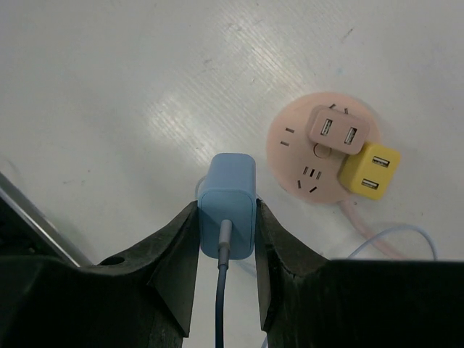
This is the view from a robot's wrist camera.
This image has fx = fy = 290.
Direction check: does moving the yellow adapter seen at 371,169 to the round pink socket hub seen at 301,155 mean going left or right in the image?
left
Move the pink adapter seen at 335,130, not the camera: which way, horizontally, gets it centred in the image?
left
Which way, up or down in the image, would the light blue plug seen at 228,190 have to slide to end up at the pink adapter seen at 335,130?
up
